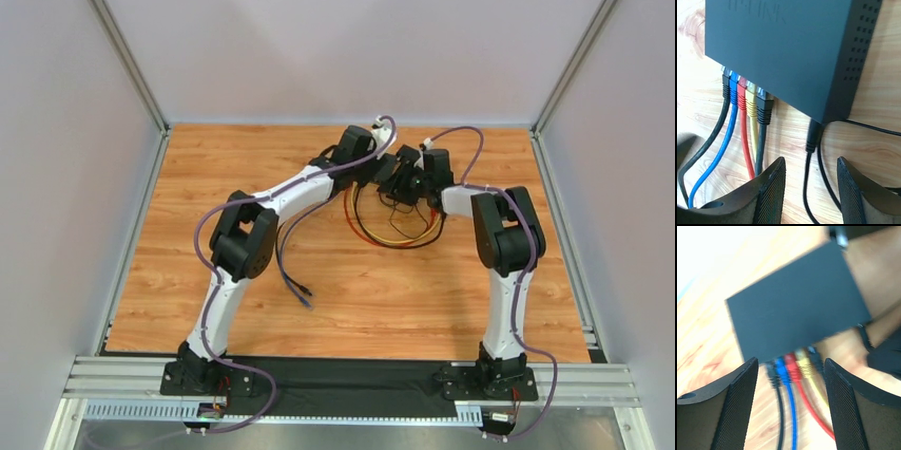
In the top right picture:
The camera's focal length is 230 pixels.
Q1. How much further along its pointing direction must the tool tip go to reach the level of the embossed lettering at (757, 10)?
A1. 7.4cm

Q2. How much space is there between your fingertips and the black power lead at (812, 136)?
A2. 1.8cm

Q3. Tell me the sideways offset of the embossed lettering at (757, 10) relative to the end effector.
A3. Left: 3.6cm

